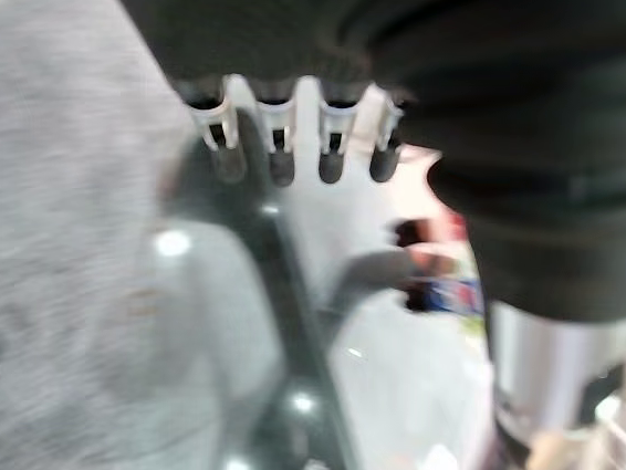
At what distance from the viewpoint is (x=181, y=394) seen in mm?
690

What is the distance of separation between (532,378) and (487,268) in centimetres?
2.2

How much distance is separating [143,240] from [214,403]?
1.245 feet

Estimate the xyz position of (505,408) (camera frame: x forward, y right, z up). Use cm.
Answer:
(6.8, 3.9, -3.5)

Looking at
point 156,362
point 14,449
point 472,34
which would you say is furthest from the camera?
point 156,362

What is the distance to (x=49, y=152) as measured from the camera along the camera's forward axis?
63.1 centimetres

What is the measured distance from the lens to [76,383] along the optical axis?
0.581 m

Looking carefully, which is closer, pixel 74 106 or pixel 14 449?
pixel 14 449

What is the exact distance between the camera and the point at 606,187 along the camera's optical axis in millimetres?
47

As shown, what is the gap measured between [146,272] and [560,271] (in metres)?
0.745

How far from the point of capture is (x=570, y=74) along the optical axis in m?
0.044

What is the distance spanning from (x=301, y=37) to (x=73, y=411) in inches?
28.84

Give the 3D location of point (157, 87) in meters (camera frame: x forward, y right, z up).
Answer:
(0.788, -0.343, 0.323)

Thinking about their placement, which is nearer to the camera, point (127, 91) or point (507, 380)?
point (507, 380)

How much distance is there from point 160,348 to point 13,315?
244 mm

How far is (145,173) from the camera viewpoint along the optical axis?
0.735 meters

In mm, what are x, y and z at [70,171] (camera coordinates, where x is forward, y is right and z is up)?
(646, -449, 116)

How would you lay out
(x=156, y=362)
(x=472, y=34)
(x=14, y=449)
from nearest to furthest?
(x=472, y=34) → (x=14, y=449) → (x=156, y=362)

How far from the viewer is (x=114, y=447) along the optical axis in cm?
59.5

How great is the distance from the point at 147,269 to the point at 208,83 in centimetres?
69.7

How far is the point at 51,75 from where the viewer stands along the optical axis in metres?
0.657

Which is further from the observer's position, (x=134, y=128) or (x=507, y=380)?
(x=134, y=128)

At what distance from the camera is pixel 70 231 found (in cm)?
62.5
